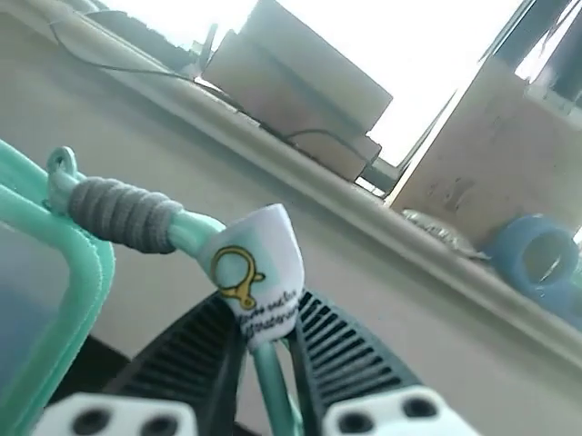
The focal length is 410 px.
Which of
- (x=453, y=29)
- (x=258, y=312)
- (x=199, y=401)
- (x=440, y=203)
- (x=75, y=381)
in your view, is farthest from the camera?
(x=453, y=29)

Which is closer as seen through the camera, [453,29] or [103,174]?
[103,174]

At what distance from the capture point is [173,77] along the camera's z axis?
1.241 ft

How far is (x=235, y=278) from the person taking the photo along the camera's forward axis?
0.105 metres

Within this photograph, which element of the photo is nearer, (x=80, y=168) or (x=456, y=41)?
(x=80, y=168)

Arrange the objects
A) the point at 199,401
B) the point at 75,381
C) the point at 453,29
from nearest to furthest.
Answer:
1. the point at 199,401
2. the point at 75,381
3. the point at 453,29

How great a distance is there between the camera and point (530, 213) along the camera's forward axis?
0.479 metres

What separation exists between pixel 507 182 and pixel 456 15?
0.416 meters

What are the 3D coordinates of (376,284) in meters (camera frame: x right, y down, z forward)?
(0.093, 0.076, 0.426)

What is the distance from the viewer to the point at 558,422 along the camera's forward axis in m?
0.457

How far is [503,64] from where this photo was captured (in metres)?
0.450

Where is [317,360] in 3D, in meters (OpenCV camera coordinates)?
(0.007, 0.033, 0.093)

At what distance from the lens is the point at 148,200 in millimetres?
119

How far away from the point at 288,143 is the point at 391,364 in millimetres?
344

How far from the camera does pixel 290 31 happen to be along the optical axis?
14.93 inches

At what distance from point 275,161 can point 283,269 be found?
0.973 feet

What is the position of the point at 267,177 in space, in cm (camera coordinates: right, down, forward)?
(-1.9, -3.3, 40.3)

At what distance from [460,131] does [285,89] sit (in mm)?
208

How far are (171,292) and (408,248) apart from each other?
248 mm

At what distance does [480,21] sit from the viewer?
736mm

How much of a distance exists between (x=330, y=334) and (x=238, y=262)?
2.9 cm

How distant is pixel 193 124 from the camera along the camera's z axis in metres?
0.387
